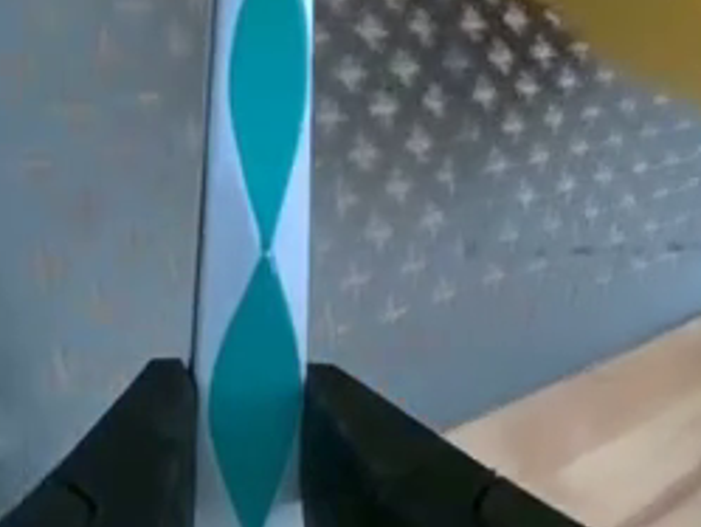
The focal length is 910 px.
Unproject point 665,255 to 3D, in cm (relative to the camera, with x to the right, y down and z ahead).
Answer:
(7.8, -0.2, 25.3)

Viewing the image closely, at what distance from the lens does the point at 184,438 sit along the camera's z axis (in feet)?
0.27

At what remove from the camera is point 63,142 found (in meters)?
0.14

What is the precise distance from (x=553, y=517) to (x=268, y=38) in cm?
5.4

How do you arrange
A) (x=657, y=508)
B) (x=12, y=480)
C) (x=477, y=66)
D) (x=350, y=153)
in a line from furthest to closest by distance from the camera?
(x=657, y=508), (x=477, y=66), (x=350, y=153), (x=12, y=480)

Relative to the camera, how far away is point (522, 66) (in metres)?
0.22

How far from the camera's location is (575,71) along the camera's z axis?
0.23 meters

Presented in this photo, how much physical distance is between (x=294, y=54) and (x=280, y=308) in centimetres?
2.7

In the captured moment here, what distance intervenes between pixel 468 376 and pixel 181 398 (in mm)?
114

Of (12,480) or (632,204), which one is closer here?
(12,480)

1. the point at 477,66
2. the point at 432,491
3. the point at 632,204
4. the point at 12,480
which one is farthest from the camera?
the point at 632,204

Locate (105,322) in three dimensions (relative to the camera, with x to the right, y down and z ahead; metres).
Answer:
(-0.038, 0.009, 0.139)

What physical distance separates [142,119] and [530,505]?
9.5cm

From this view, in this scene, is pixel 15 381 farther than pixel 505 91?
No

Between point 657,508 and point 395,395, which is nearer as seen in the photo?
point 395,395

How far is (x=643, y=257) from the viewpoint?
24.7 centimetres

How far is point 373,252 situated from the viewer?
18.1 cm

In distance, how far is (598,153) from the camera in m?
0.23

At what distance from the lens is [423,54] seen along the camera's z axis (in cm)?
19.4

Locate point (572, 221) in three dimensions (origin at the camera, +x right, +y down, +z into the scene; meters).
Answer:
(0.050, -0.010, 0.226)

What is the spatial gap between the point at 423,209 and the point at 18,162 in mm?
89

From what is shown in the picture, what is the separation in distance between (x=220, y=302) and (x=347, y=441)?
2.2cm

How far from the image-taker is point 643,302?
24.5 cm
